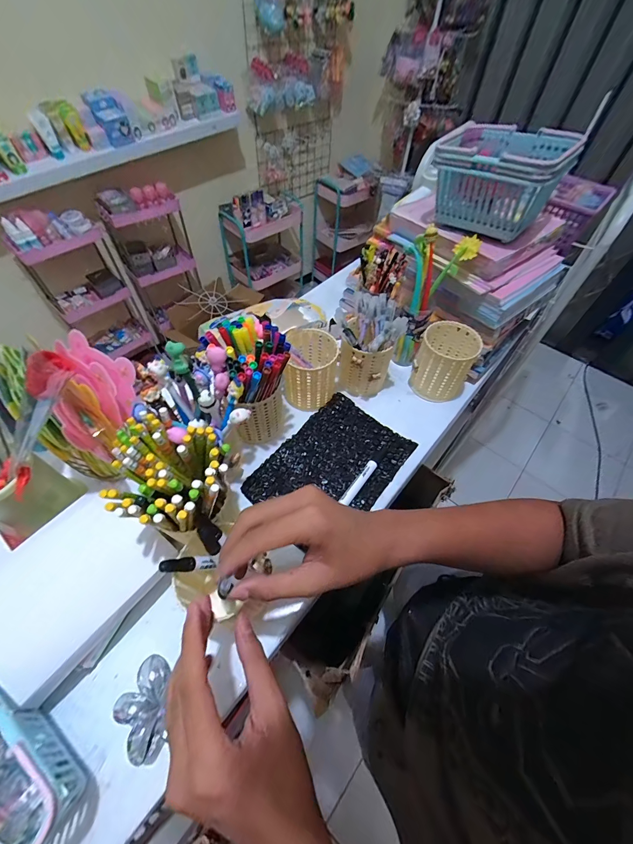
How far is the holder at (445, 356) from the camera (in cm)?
54.2
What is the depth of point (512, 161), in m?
0.426
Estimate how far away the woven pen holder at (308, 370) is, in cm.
52.5
